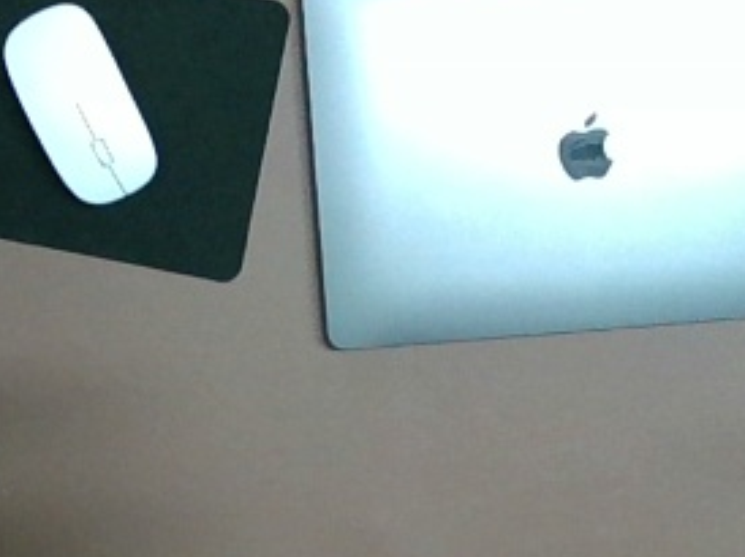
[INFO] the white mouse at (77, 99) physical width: 6 cm.
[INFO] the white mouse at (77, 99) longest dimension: 11 cm.
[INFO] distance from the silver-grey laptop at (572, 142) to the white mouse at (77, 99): 28 cm.
